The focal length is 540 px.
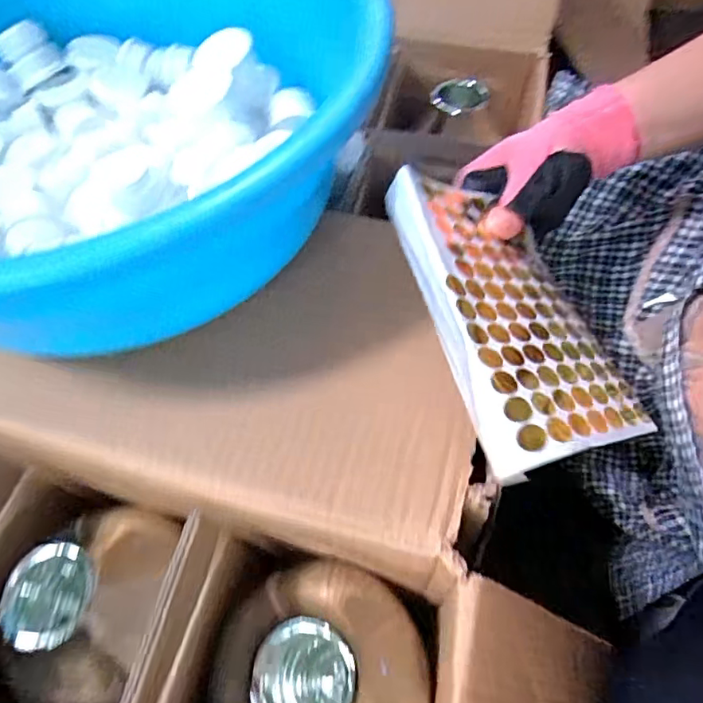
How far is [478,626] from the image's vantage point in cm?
26.5

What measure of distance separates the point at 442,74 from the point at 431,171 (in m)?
0.154

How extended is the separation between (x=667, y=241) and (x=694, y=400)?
21.0cm

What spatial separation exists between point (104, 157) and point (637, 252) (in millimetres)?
423

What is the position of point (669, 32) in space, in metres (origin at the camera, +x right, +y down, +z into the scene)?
(0.671, -0.673, 1.144)

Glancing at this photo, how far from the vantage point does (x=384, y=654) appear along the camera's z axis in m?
0.323

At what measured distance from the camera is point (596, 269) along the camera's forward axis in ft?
1.540

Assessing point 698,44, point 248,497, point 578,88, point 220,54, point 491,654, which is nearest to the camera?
point 491,654

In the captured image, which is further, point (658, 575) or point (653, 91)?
point (658, 575)

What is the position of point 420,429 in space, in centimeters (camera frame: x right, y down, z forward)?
(4.0, 4.6, 31.7)

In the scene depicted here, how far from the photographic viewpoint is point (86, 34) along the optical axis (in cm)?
44.5

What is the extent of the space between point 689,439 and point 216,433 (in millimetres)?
254

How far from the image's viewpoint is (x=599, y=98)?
0.344 m

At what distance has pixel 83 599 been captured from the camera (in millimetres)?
296

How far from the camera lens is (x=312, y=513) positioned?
0.964 ft

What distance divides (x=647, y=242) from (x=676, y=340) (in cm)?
18.7

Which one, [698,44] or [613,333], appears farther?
[613,333]

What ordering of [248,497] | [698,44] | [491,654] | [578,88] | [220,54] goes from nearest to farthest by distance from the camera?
1. [491,654]
2. [248,497]
3. [698,44]
4. [220,54]
5. [578,88]

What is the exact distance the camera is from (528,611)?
30.5cm

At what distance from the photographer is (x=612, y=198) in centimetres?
46.2

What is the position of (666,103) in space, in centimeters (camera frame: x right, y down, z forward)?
(19.5, -15.3, 33.6)

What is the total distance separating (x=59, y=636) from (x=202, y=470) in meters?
0.109
